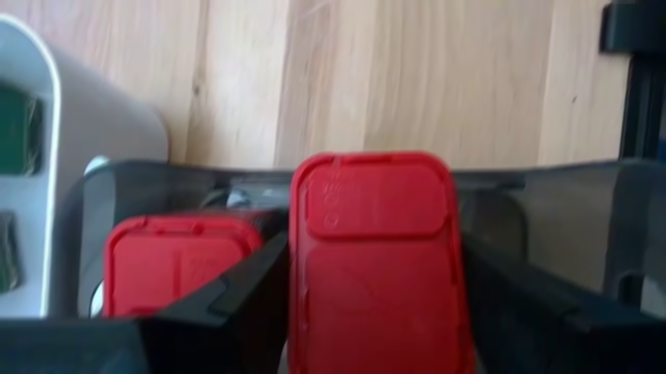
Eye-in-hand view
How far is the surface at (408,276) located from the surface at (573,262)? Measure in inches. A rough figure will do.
6 inches
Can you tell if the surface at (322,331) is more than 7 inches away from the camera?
no
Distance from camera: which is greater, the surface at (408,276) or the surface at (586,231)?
the surface at (586,231)
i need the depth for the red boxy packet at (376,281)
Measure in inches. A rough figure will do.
3 inches
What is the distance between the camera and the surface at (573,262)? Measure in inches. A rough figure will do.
7 inches
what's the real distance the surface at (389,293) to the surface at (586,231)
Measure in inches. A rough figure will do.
6 inches
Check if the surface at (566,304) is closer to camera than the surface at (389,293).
yes
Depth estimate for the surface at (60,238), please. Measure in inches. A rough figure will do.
4 inches
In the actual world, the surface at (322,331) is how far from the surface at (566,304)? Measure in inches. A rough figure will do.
2 inches
